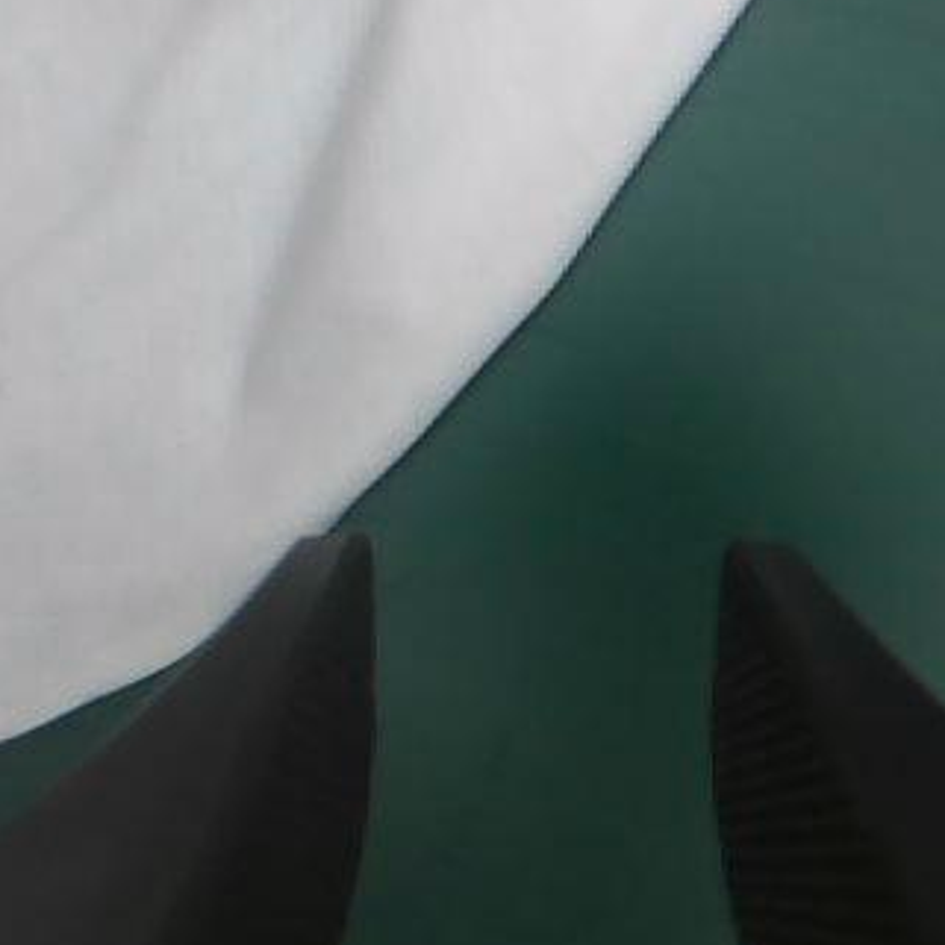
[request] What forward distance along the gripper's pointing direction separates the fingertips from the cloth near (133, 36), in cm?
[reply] Around 14.3 centimeters
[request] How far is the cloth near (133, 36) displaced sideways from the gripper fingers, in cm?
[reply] 6.9 centimeters left
